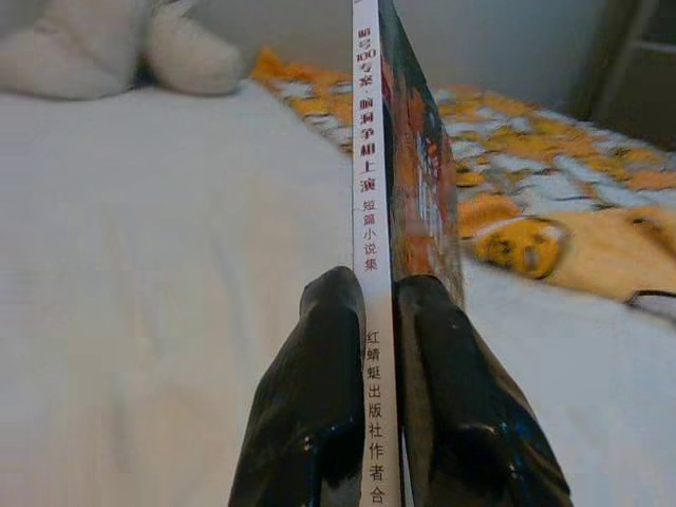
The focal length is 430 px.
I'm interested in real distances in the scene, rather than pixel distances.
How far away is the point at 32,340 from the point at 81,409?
0.09 m

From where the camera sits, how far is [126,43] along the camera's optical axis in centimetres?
86.3

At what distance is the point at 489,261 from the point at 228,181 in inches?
14.34

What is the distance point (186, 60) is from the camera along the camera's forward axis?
88.6 cm

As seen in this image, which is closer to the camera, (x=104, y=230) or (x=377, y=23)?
(x=377, y=23)

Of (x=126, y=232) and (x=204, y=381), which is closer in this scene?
(x=204, y=381)

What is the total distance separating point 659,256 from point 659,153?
660 mm

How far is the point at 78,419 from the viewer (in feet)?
0.91

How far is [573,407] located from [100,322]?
384 millimetres

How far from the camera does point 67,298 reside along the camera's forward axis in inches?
14.59

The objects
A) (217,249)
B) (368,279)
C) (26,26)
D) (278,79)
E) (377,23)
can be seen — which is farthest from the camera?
(278,79)

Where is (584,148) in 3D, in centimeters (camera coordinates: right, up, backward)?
(53.7, 23.6, -94.5)

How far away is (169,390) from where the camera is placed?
305mm

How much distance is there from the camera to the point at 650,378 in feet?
1.22

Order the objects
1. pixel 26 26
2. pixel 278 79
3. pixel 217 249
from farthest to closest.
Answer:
pixel 278 79 > pixel 26 26 > pixel 217 249

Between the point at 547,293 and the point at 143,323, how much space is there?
401 millimetres

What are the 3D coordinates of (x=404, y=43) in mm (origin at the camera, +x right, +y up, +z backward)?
(21, 72, -146)

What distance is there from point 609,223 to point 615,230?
0.02m

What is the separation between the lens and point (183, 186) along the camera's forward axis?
57.5 cm

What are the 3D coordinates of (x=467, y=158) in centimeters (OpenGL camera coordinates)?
(23.2, 17.8, -79.4)

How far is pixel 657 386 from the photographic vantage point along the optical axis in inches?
14.38

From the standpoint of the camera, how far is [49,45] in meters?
0.83
